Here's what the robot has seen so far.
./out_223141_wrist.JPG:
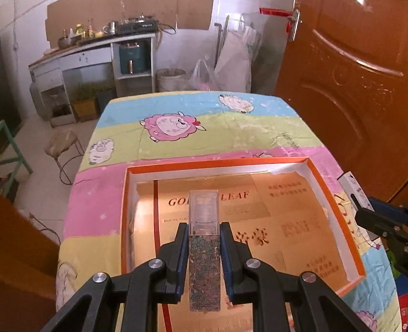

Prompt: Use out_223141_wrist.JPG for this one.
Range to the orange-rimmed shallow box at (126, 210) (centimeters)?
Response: 20.5 cm

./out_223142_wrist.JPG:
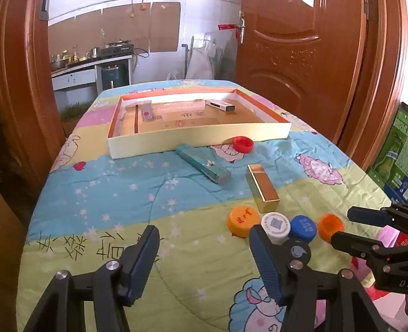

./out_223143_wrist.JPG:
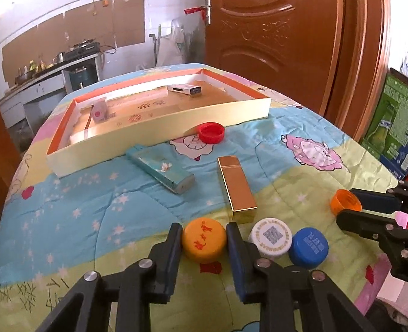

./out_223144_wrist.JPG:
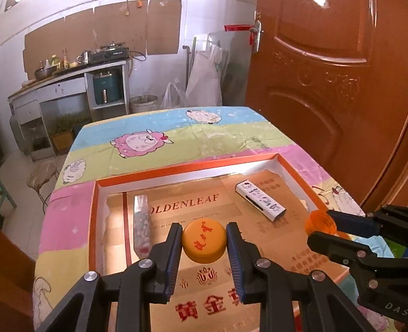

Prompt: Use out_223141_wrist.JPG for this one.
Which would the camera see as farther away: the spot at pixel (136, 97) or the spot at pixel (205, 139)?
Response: the spot at pixel (136, 97)

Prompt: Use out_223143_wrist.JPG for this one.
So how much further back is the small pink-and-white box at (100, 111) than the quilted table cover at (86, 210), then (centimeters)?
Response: 12.0 cm

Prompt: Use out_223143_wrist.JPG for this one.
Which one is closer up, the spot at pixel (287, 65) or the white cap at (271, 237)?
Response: the white cap at (271, 237)

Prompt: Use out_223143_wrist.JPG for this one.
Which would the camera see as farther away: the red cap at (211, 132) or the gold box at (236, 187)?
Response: the red cap

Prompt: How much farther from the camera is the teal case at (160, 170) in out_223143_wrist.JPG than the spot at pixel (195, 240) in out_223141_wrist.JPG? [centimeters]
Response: 5.8 cm

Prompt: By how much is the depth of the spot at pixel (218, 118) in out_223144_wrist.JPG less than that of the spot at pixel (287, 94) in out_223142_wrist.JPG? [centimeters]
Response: 25.4 cm

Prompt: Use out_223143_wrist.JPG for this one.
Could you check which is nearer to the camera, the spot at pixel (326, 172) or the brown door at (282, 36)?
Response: the spot at pixel (326, 172)

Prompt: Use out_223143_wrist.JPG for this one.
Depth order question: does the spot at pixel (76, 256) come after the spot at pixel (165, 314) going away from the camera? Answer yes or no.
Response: yes

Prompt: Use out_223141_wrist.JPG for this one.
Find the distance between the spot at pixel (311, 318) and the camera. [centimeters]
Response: 3.8 cm

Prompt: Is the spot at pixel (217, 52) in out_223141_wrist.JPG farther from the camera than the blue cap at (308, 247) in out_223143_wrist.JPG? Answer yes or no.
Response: yes

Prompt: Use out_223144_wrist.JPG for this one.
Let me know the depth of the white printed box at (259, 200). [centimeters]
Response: 23.7 cm

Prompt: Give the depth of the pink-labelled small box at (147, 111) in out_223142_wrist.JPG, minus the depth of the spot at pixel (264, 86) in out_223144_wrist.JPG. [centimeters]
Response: -52.0 cm

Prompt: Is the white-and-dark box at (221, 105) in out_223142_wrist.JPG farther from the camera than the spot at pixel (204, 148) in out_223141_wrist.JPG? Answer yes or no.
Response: yes

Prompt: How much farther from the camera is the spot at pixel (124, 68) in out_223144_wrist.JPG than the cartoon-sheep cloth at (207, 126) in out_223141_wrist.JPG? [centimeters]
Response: 83.4 cm

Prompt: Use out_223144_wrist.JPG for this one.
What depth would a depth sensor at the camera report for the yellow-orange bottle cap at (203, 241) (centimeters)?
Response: 10.6 cm

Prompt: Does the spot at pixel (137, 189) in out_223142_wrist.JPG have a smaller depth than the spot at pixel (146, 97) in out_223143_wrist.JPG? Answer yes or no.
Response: yes

